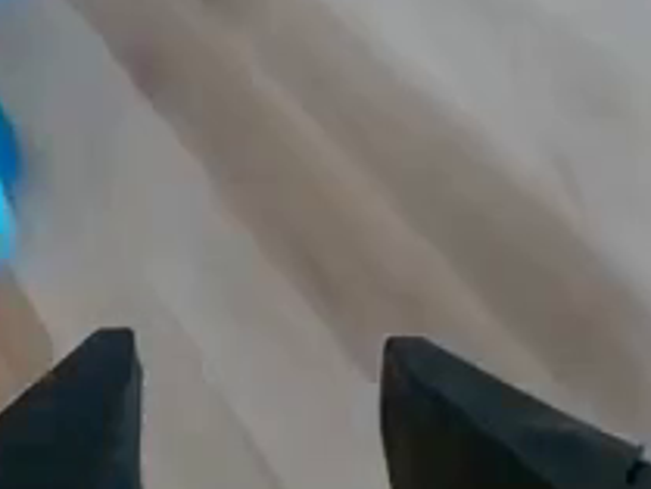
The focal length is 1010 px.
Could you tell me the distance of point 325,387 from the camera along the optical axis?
0.345 metres

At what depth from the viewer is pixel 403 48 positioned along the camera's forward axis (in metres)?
0.392

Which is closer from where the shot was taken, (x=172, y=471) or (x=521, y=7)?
(x=172, y=471)

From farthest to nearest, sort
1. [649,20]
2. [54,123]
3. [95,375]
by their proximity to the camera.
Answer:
1. [54,123]
2. [649,20]
3. [95,375]

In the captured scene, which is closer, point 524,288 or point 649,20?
point 524,288

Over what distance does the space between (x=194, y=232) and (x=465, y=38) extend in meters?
0.124

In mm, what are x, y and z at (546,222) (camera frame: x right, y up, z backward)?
(70, 7, -347)

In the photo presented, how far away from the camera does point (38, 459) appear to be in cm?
7.4

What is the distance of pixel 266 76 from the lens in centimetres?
40.6

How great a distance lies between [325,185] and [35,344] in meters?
0.128

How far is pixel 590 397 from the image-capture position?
1.053 feet

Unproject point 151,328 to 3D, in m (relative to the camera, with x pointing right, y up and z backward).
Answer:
(-0.066, -0.031, -0.373)

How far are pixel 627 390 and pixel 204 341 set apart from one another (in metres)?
0.140

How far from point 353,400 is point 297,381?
0.021 m

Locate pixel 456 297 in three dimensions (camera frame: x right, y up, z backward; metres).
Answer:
(0.041, -0.017, -0.345)

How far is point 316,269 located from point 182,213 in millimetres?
62

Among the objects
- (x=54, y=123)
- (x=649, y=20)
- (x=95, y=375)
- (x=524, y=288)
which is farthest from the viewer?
(x=54, y=123)

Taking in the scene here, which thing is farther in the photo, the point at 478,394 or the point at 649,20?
the point at 649,20

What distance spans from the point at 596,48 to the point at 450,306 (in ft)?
0.348

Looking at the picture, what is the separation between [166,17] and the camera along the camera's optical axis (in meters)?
0.435

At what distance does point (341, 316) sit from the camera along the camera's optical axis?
35.4 cm

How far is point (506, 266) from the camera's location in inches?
13.58

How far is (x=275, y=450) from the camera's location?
0.341 m
